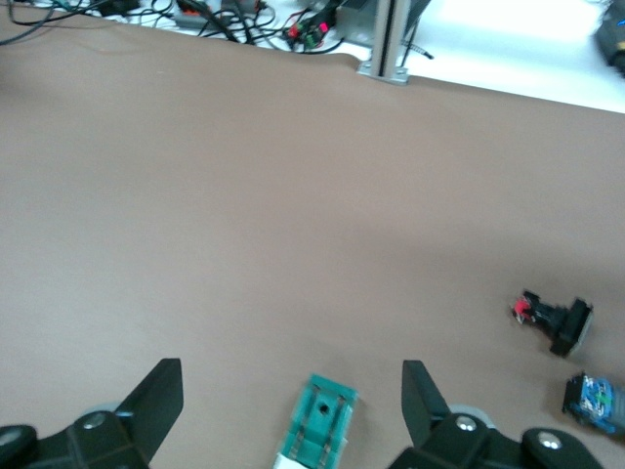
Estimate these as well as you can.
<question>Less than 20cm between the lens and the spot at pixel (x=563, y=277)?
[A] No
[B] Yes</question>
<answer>A</answer>
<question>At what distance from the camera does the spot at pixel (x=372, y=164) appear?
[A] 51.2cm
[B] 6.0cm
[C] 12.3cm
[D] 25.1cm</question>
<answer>A</answer>
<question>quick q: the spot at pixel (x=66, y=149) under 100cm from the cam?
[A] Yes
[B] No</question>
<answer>A</answer>
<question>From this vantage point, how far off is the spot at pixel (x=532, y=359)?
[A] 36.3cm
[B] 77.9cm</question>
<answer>A</answer>
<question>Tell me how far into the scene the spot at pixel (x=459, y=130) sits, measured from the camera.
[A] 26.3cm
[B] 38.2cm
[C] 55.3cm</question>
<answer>C</answer>
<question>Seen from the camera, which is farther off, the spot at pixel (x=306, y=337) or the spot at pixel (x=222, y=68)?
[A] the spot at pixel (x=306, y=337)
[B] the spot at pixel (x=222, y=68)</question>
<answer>B</answer>
